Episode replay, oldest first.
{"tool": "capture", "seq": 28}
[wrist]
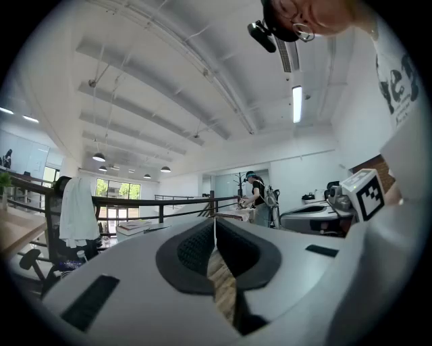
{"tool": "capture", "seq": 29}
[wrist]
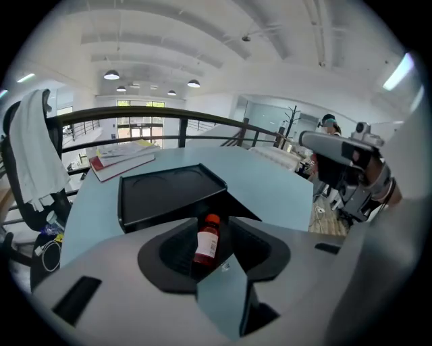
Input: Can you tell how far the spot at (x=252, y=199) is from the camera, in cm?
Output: 36cm
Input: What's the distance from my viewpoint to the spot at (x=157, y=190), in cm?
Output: 21cm
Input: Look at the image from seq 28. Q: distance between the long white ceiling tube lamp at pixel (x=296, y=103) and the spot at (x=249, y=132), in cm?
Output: 236cm
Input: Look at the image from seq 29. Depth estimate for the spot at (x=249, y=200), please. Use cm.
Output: 35cm
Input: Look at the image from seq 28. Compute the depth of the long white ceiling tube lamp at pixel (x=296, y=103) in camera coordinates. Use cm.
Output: 178cm
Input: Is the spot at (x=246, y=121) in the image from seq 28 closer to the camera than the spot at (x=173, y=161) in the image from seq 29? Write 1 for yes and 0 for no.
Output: 0
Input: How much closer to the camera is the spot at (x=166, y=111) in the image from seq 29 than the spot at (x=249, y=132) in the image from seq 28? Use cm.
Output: 344cm
